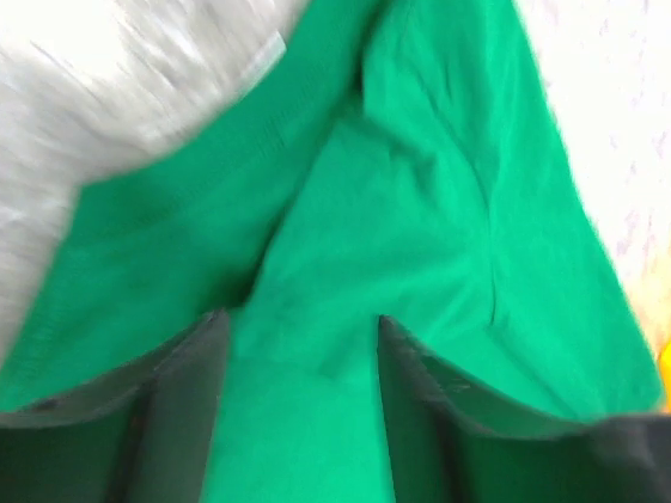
1. Camera-to-spot at pixel (353,300) range?
~25.0 centimetres
2. Identify whichever of the spot at pixel (389,164) and the spot at pixel (483,378) lies farther from the camera.
the spot at pixel (483,378)
3. Estimate depth: the spot at pixel (122,332).
~18.9 centimetres
4. Give me the range from the camera to the spot at pixel (568,167).
~31.6 centimetres
5. Camera distance of the spot at pixel (92,425)?
~6.1 centimetres
